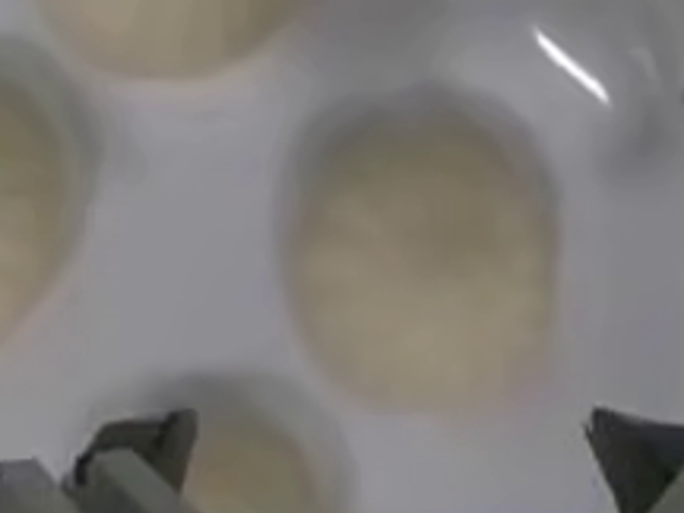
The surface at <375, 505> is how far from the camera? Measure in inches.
12.2 in from the camera.
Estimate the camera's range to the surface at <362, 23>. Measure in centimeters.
About 30.6 cm.
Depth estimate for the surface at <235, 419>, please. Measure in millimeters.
Looks like 305 mm.
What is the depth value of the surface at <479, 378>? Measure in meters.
0.310 m.
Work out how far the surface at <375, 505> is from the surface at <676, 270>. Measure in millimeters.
About 113 mm apart.
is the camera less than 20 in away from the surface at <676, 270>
Yep
